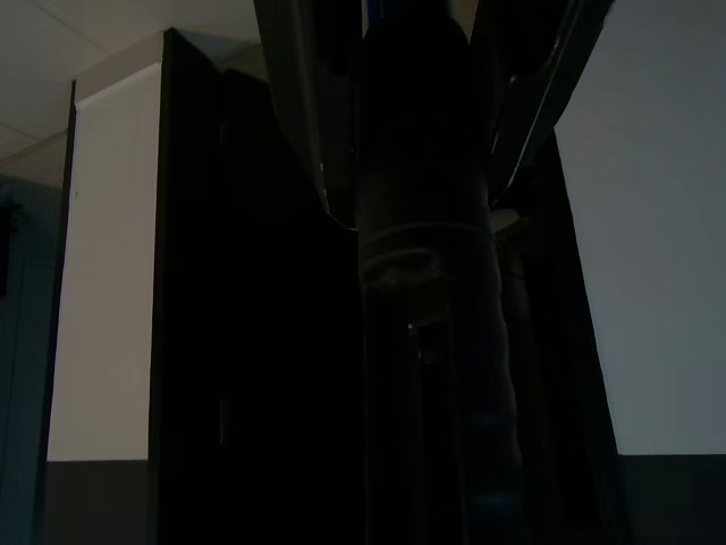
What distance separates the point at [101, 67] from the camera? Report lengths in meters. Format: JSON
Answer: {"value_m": 0.877}
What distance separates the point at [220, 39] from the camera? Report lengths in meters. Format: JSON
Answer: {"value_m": 0.880}
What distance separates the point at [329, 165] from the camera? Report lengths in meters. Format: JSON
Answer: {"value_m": 0.073}
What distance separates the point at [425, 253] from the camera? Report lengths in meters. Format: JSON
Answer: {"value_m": 0.064}
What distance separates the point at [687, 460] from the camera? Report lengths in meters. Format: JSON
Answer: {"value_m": 0.384}
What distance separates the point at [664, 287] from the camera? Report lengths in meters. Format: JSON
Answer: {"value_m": 0.425}
